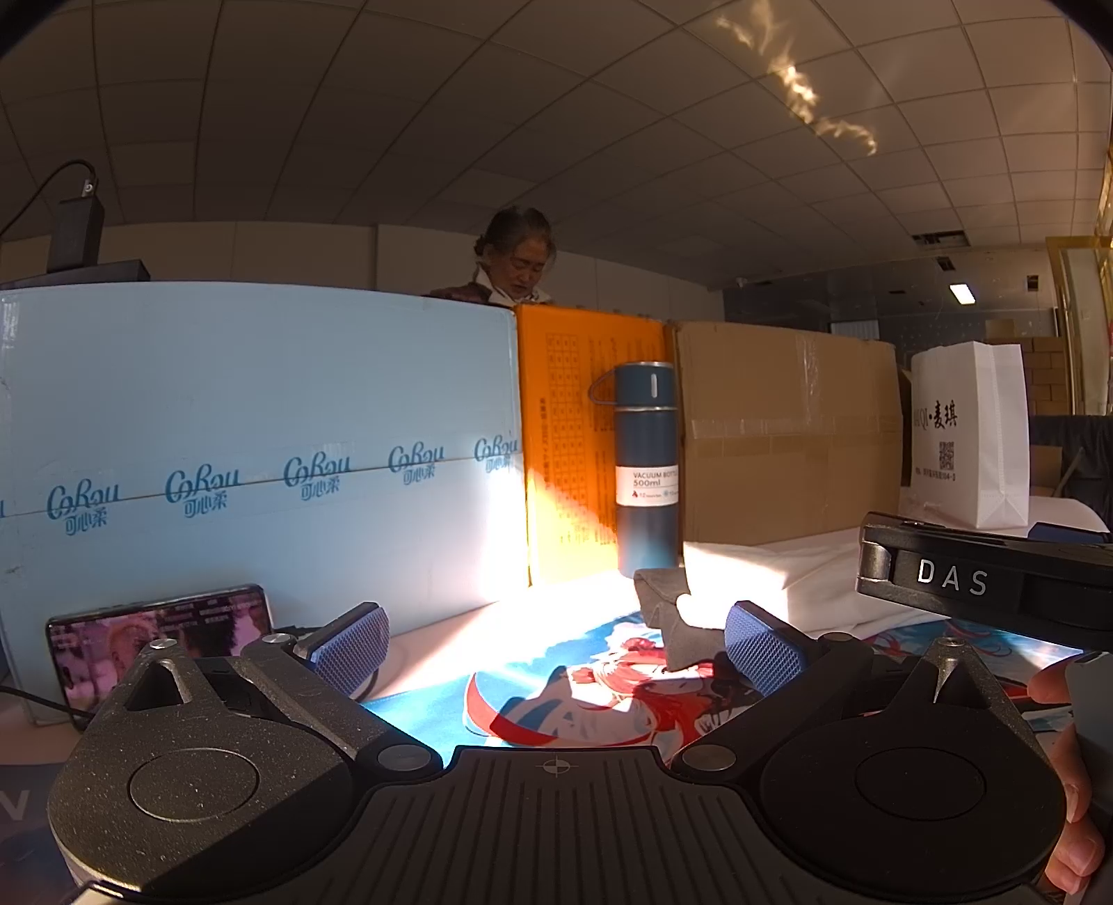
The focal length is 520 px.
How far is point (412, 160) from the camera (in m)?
2.684
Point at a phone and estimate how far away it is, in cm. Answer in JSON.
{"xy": [214, 617], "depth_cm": 26.0}
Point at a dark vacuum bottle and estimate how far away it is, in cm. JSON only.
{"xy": [647, 463], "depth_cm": 49.7}
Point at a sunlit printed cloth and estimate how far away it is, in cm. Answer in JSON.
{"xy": [600, 689], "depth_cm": 29.4}
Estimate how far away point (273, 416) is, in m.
0.307
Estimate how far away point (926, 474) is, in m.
0.681
